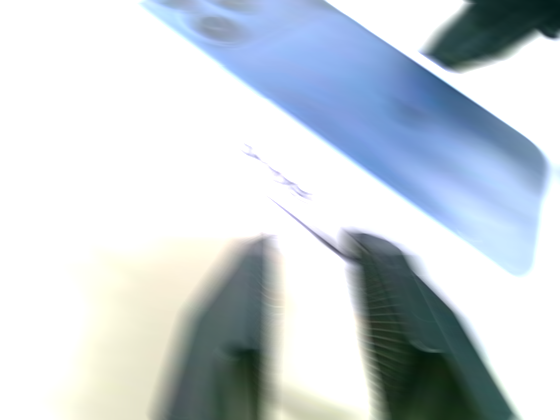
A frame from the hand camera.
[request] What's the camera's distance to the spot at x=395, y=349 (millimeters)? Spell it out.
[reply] sixty-three millimetres
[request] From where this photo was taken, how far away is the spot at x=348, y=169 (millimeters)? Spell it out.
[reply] ninety-three millimetres
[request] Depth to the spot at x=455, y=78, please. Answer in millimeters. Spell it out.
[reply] one hundred thirty-six millimetres
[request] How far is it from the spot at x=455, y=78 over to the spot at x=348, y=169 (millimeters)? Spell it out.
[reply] eighty millimetres
